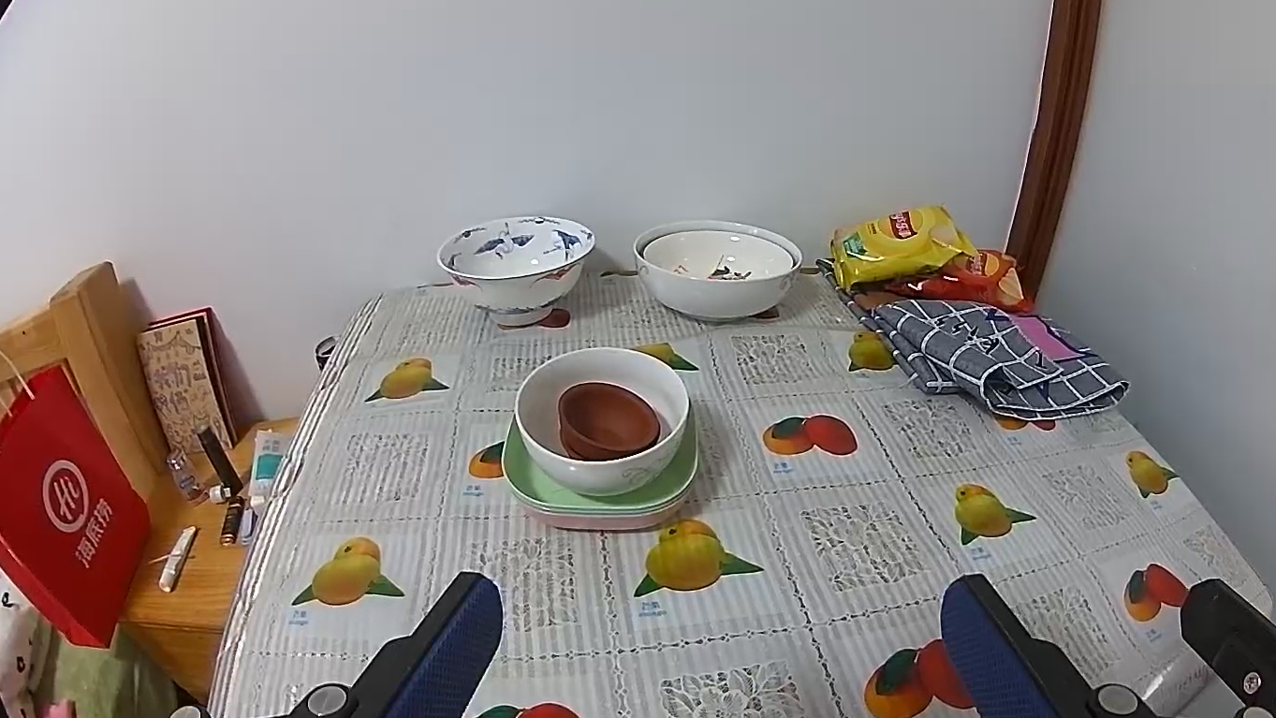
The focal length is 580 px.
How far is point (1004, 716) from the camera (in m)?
0.08
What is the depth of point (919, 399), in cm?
56.2
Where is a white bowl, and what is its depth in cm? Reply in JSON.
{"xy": [607, 476], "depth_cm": 36.7}
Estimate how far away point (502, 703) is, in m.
0.29
